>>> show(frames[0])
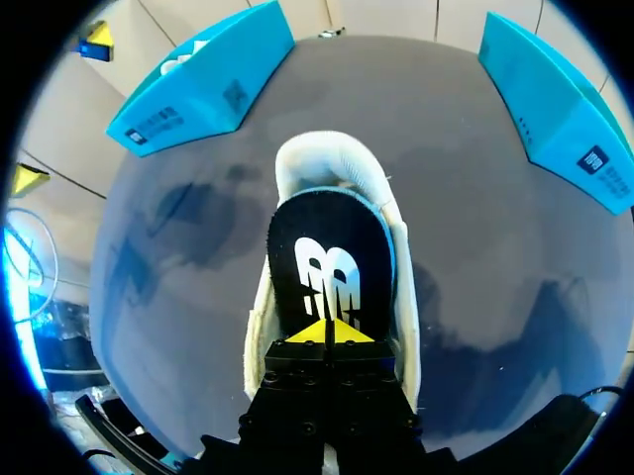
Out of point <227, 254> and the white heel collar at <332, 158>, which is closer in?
The white heel collar at <332, 158> is the nearer one.

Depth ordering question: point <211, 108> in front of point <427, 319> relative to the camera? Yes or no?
No.

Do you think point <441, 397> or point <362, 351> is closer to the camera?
Point <362, 351> is closest.

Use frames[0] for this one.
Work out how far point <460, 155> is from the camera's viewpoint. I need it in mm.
It's about 182 mm away.

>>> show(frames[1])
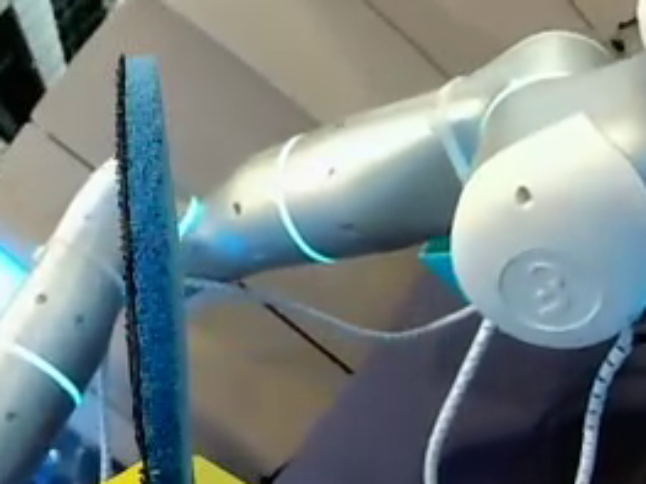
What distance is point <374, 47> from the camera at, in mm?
About 2218 mm from the camera.

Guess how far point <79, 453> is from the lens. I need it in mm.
About 1942 mm.

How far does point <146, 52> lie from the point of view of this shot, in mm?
Around 1771 mm.

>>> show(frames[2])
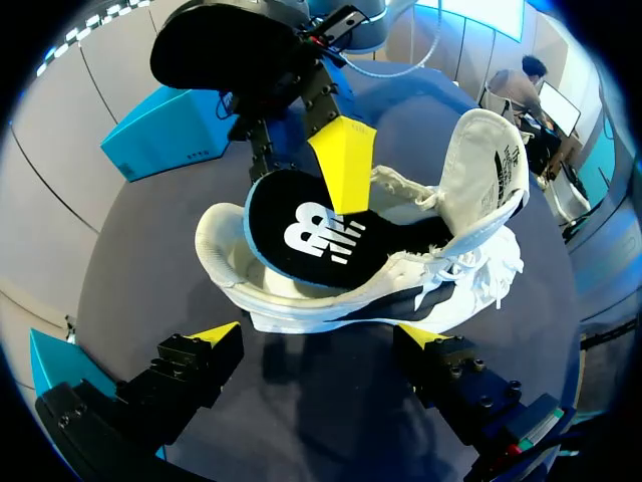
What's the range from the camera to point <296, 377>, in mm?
Close to 166 mm.

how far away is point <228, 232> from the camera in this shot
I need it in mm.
That's 112 mm.

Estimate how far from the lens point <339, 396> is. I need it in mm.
155 mm from the camera.

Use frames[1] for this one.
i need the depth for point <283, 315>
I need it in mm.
It's about 2040 mm away.

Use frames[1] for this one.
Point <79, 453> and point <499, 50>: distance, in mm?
Straight line: 2738 mm.

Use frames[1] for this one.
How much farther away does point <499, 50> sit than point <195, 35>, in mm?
The gap is 578 mm.

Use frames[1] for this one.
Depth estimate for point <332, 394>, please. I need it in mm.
The camera is 2167 mm from point <332, 394>.

